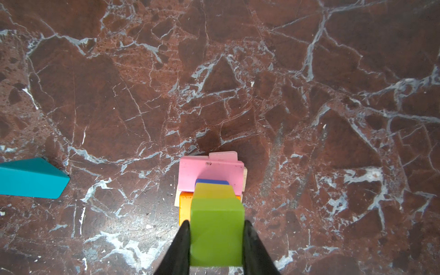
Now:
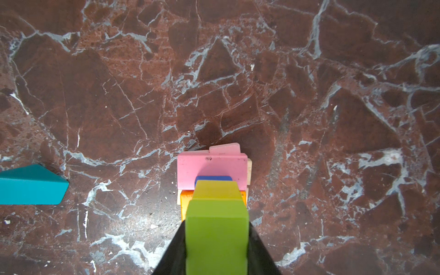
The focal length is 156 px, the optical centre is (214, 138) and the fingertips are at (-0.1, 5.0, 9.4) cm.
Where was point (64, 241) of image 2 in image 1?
[58, 237]
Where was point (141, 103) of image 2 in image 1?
[148, 107]
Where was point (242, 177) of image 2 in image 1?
[238, 183]
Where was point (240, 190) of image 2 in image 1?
[236, 194]
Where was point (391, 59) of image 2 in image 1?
[373, 87]
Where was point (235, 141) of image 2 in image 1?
[232, 149]
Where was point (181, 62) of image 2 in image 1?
[188, 74]
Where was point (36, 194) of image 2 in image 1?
[35, 186]
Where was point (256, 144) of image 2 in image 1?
[252, 154]
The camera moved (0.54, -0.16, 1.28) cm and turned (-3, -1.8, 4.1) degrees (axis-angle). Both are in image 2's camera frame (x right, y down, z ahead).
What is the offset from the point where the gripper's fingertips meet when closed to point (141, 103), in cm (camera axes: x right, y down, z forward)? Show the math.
Same point in image 1: (148, 107)
Lens distortion: small
With the camera's turn undone = (148, 107) rotated by (3, 1.8, -4.1) degrees = (151, 104)
Disparity in x = 151 - 141 = 10 px
Pixels from centre = 151 - 214 = -63 px
Depth = (focal length * move right - pixels from centre * move ahead) / disparity = (156 * 0.54 - (-63) * 1.28) / 10 = (84.24 - (-80.64)) / 10 = 164.88 / 10 = 16.5 cm
Right of the camera ≈ -7.8 cm
Down from the camera ≈ -3.5 cm
From the fingertips = (right, down, depth) - fingertips = (-7.8, -3.5, 16.5) - (-0.1, 5.0, 9.4) = (-7.7, -8.5, 7.1) cm
Between the fingers? no
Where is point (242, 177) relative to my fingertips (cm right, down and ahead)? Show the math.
Same point in image 1: (238, 183)
Lens distortion: small
With the camera's turn undone = (238, 183) rotated by (3, 1.8, -4.1) degrees = (246, 173)
Disparity in x = 246 - 242 = 4 px, too small to triangulate
Estimated depth ≈ 13.4 cm
Right of the camera ≈ 2.4 cm
Down from the camera ≈ 3.2 cm
From the fingertips = (right, down, depth) - fingertips = (2.4, 3.2, 13.4) - (-0.1, 5.0, 9.4) = (2.5, -1.8, 4.0) cm
Between the fingers? no
